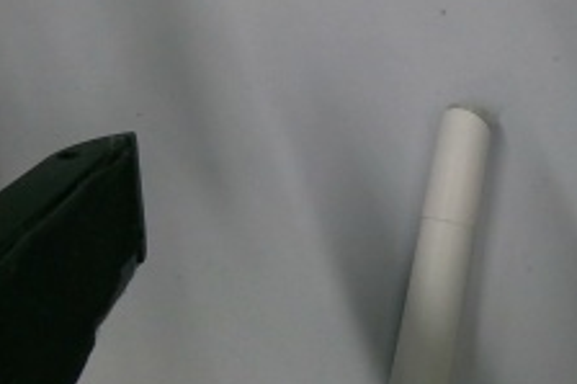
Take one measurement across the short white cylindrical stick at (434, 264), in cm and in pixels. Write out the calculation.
Actual span ≈ 1.3 cm
Endpoints: (413, 260), (469, 271)
Apparent span = √((469 - 413)² + (271 - 260)²) = 57 px
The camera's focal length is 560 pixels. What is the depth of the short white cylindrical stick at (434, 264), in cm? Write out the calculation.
Distance = focal length · actual span / apparent span = 560 · 1.3 / 57 = 12.8 cm
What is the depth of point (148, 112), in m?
0.159
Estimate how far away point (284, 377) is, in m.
0.134
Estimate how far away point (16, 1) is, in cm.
17.7
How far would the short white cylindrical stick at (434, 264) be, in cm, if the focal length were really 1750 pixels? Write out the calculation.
Distance = focal length · actual span / apparent span = 1750 · 1.3 / 57 = 39.9 cm
